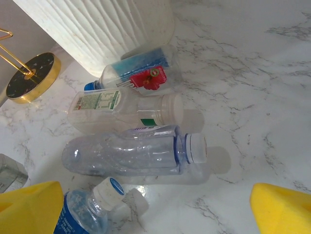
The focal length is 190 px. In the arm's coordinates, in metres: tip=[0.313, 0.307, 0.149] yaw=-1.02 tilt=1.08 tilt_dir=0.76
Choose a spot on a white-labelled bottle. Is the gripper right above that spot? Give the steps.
White-labelled bottle: pixel (121, 110)
Where the gripper would land: (204, 224)
Gap right in the picture ≈ -0.077 m
Gap up in the picture ≈ 0.125 m
Picture right, in the arm's axes = (cos(yaw), sin(yaw)) = (cos(-1.02), sin(-1.02)) = (0.523, -0.852)
Picture up, in the arm's axes = (-sin(yaw), cos(yaw)) = (0.852, 0.523)
Move = gap right · picture right + gap up · picture up = -0.077 · (0.523, -0.852) + 0.125 · (0.852, 0.523) = (0.066, 0.131) m
New position = tip + move = (0.313, 0.307) + (0.066, 0.131) = (0.379, 0.438) m
Distance to move = √(0.066² + 0.131²) = 0.147 m
Lined up (within 0.02 m)? 0.147 ≥ 0.02, so no
